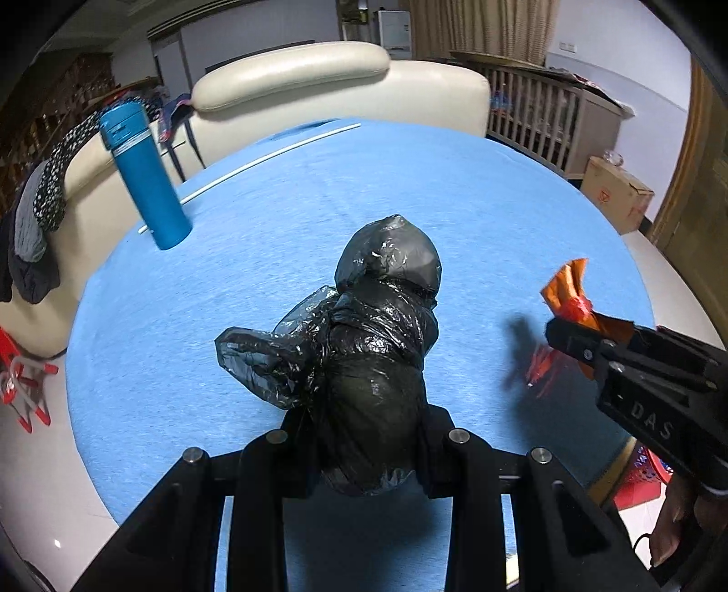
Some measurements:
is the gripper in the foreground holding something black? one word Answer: Yes
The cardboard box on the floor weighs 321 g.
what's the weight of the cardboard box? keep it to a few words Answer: 321 g
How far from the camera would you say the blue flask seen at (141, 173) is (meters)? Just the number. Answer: 0.201
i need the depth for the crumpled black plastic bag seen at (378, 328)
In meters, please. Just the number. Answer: 0.089
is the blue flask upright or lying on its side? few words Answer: upright
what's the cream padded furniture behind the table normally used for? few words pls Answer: sitting on
